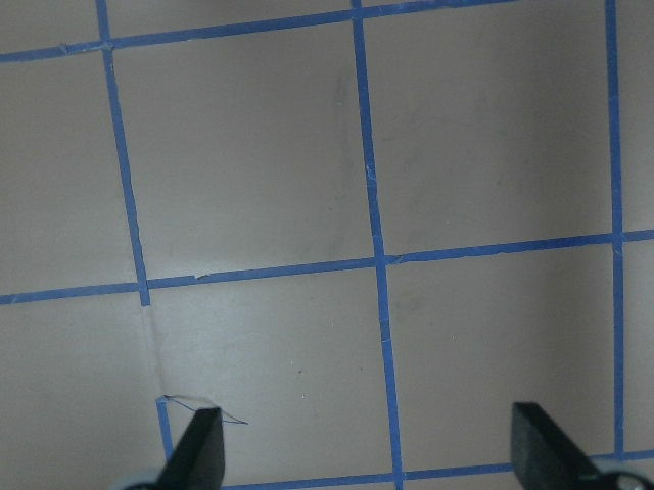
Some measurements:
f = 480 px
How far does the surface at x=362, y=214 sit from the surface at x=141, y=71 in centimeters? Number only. 25.6
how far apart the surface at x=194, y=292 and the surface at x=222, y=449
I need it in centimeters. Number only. 36.2
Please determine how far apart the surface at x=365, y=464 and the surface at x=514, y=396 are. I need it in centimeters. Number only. 17.6
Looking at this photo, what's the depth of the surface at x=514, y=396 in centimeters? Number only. 50.1
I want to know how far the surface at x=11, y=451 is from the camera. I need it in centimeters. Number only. 52.5
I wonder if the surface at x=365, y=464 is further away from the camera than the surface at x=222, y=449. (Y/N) Y
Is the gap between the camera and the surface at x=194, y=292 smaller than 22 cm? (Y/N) N
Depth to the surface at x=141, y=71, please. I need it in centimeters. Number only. 46.0
